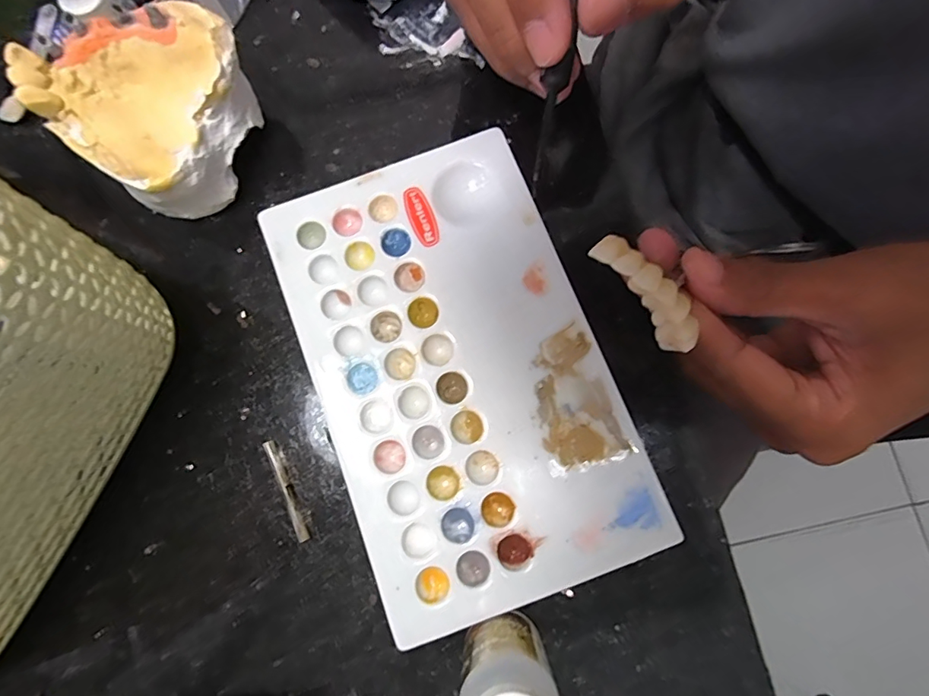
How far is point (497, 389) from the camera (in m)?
0.157
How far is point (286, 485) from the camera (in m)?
0.159
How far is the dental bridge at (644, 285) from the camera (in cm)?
13.6
